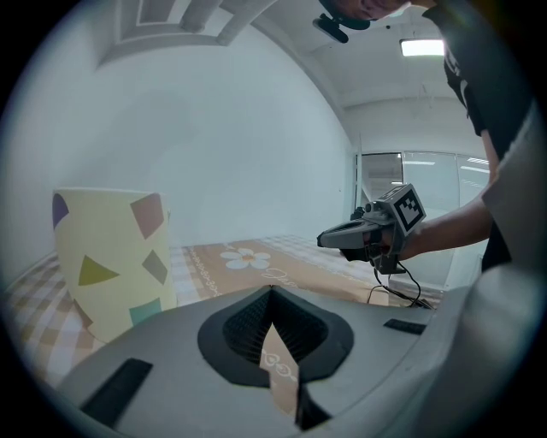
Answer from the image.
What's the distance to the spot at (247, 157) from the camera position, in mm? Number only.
606

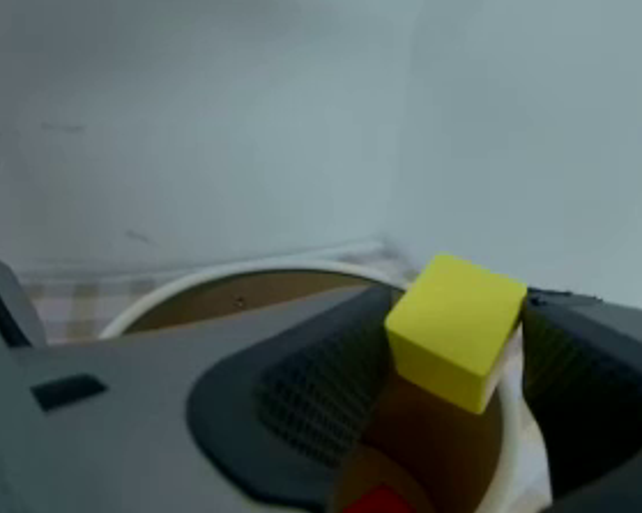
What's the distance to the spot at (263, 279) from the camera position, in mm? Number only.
223

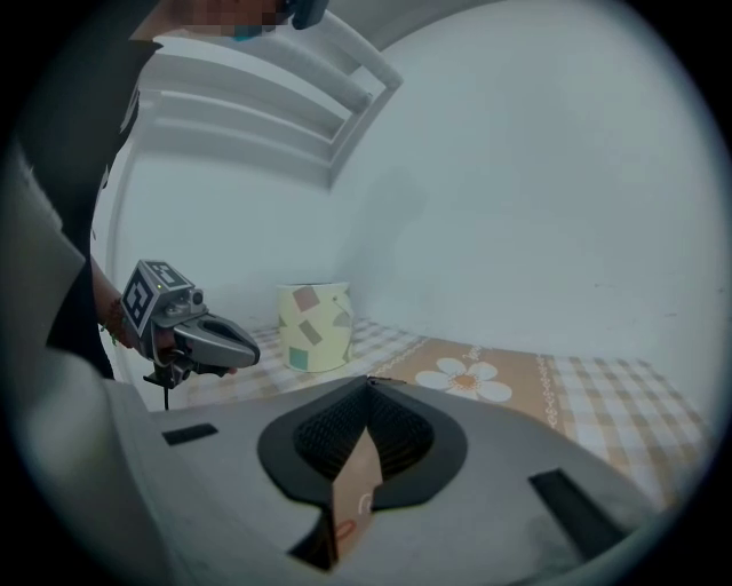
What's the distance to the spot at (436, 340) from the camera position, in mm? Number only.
505

